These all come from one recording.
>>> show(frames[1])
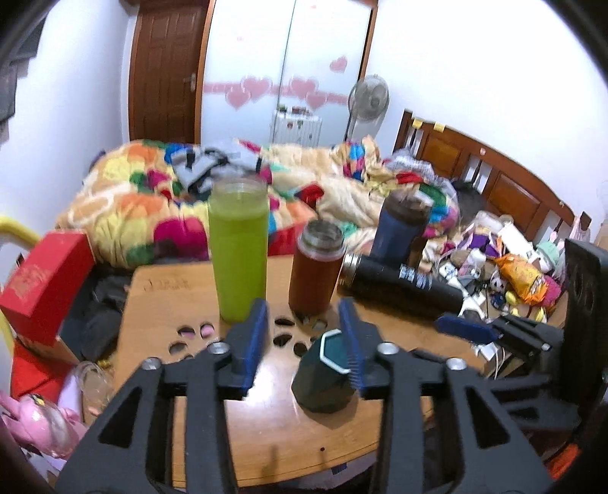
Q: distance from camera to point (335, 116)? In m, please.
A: about 2.072 m
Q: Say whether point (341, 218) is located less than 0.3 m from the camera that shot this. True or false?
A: false
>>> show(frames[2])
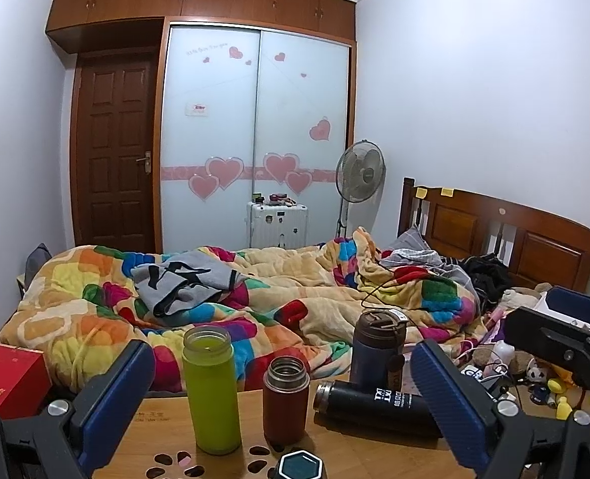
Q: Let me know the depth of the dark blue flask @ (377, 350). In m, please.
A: about 0.419 m
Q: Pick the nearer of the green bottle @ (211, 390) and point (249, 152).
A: the green bottle @ (211, 390)
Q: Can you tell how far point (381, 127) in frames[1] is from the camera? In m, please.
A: about 1.805 m
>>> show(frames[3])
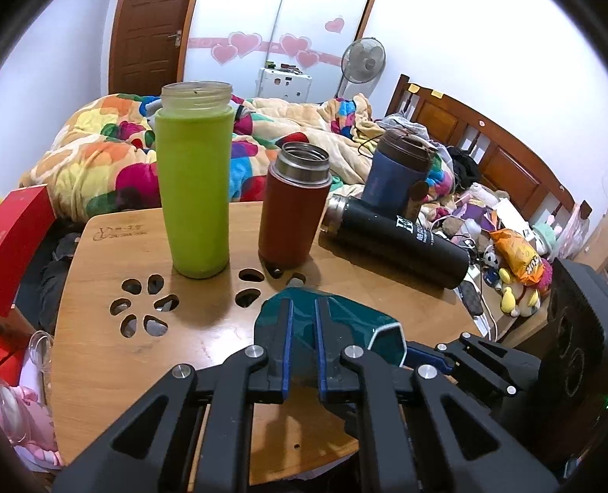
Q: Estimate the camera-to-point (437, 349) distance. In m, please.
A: about 0.133 m
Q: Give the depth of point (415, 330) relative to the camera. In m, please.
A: about 0.241 m
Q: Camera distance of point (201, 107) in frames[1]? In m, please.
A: about 1.652 m
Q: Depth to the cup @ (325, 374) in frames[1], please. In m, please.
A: about 0.172 m
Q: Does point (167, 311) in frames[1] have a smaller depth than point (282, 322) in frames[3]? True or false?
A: false
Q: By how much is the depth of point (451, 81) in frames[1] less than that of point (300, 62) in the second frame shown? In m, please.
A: 1.145 m
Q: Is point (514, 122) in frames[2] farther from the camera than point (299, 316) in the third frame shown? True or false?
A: true
